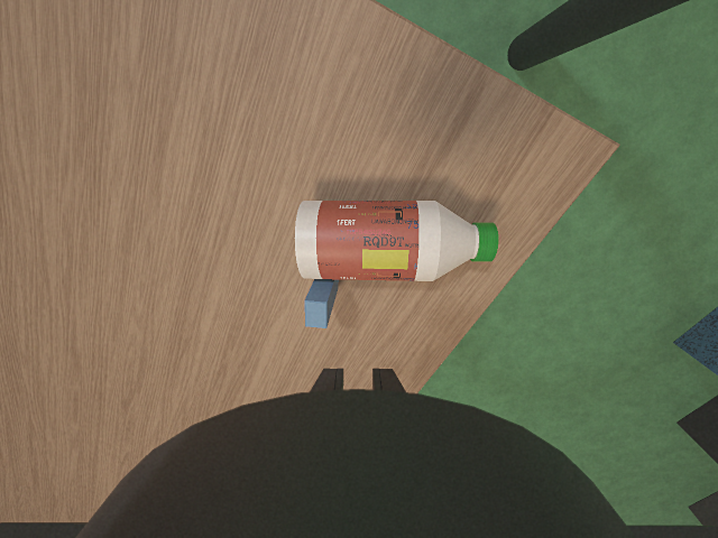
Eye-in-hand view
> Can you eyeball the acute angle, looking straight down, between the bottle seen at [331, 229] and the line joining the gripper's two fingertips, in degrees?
1
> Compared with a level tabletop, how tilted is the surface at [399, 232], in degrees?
31
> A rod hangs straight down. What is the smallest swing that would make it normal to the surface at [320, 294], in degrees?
90
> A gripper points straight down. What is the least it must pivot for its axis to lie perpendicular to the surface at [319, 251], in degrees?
5
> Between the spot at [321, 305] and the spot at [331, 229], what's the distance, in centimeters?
5.7
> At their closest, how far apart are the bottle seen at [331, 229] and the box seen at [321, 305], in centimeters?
0.4
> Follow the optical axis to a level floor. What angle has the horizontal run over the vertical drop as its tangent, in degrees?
26
